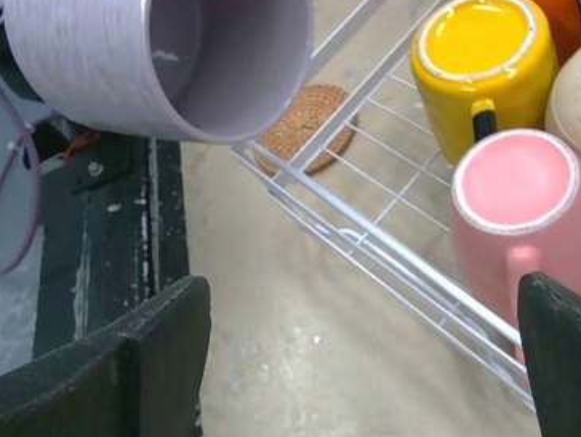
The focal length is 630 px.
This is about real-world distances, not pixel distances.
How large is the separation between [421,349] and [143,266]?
264 mm

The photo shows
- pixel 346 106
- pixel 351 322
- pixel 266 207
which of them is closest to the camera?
pixel 351 322

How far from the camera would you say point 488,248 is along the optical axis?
273mm

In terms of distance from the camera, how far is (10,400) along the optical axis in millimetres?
82

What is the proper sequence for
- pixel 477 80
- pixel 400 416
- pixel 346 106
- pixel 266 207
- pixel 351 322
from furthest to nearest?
pixel 266 207, pixel 346 106, pixel 351 322, pixel 400 416, pixel 477 80

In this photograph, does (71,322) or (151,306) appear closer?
(151,306)

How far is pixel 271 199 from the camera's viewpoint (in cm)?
53.8

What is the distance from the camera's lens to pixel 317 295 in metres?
0.471

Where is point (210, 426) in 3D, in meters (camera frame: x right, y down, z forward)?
(-0.056, 0.148, 0.456)

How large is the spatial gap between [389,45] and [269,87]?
1.051 feet

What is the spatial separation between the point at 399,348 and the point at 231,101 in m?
0.216

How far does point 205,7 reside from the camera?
309 mm

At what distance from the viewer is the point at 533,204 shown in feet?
0.873

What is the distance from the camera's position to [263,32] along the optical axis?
28.9 centimetres

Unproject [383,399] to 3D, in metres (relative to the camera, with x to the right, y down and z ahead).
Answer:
(0.061, 0.119, 0.408)

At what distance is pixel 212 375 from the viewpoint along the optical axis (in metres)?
0.477

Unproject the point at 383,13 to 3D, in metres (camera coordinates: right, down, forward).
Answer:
(0.089, -0.196, 0.595)

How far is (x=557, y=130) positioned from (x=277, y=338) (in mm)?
251

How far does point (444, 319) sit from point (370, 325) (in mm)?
67

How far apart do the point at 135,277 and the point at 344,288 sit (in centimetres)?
19.5

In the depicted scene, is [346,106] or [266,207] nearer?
[346,106]

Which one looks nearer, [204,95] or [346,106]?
[204,95]

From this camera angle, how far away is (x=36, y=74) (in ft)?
0.888
